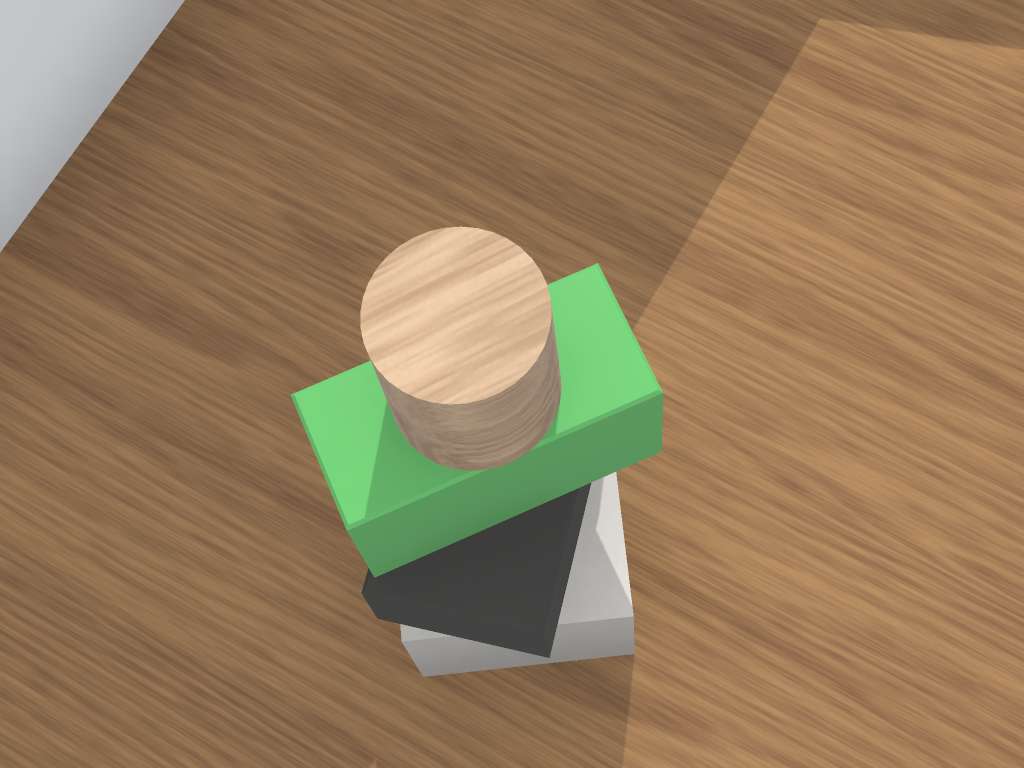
The cylinder near 464,346 appears at a camera distance of 281 mm.
Out of the block near 456,504 and the surface at 320,271, the one further from the camera is the surface at 320,271.
The depth of the surface at 412,515 is 316 mm.
The surface at 381,533 lies at roughly 318 mm from the camera.
The 3D distance between the cylinder near 464,346 and the block near 456,504 comes to 49 mm.
The camera is separated from the surface at 344,430 by 315 mm.
From the lens, the surface at 185,119 is about 451 mm away.
